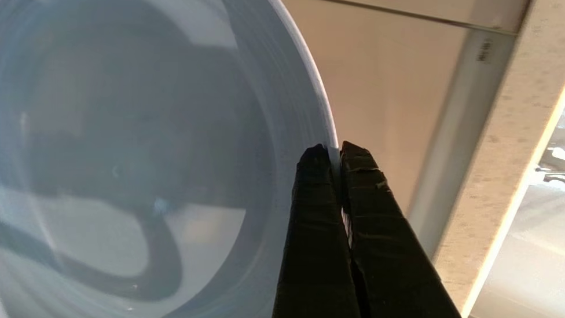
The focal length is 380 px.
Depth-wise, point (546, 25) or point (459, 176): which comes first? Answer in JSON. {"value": "point (546, 25)"}
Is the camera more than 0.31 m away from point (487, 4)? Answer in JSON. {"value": false}
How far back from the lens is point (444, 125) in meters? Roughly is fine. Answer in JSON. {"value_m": 0.27}
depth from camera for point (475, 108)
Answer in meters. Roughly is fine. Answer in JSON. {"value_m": 0.26}
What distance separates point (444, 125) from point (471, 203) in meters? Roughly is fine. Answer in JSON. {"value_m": 0.06}
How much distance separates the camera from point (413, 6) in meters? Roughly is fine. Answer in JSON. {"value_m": 0.27}
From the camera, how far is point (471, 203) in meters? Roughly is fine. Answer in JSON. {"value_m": 0.28}
